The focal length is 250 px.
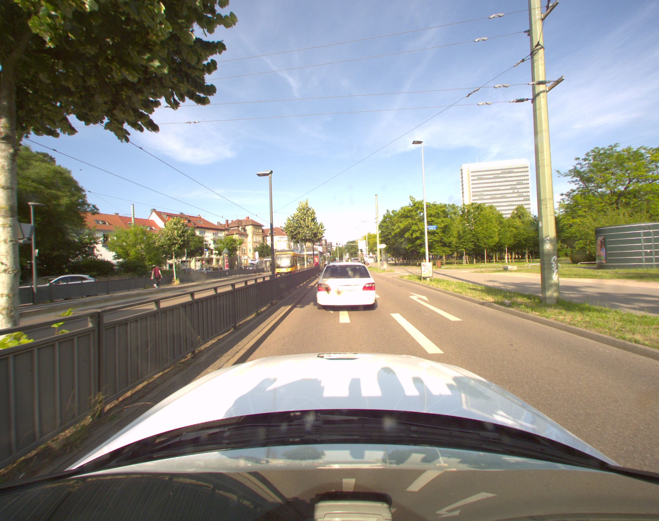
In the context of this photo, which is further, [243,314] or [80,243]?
[80,243]

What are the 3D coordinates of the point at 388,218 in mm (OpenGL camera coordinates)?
(10354, 7608, -47038)

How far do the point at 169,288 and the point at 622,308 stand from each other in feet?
69.9

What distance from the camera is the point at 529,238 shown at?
34226mm

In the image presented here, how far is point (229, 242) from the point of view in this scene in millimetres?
66505

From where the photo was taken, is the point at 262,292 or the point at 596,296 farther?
the point at 596,296

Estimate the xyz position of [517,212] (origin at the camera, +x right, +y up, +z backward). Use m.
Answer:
(46.02, 11.64, -61.77)

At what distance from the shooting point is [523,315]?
240 inches

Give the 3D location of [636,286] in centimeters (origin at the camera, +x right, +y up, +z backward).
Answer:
(1078, -96, -879)

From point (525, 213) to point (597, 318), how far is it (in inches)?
2686

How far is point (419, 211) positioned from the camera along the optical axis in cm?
3338

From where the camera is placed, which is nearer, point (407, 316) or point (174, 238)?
point (407, 316)

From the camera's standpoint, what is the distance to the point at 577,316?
5.50 m

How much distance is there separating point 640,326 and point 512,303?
252cm

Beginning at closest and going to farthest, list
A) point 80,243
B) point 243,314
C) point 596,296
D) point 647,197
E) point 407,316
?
1. point 243,314
2. point 407,316
3. point 596,296
4. point 647,197
5. point 80,243

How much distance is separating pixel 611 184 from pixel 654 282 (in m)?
25.9

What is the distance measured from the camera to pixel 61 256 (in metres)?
23.5

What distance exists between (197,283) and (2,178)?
2081 cm

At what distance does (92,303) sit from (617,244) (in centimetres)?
2837

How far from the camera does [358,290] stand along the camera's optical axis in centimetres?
664

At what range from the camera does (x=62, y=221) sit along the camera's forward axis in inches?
833

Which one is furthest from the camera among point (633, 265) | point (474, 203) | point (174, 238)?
point (474, 203)

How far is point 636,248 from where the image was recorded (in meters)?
14.3
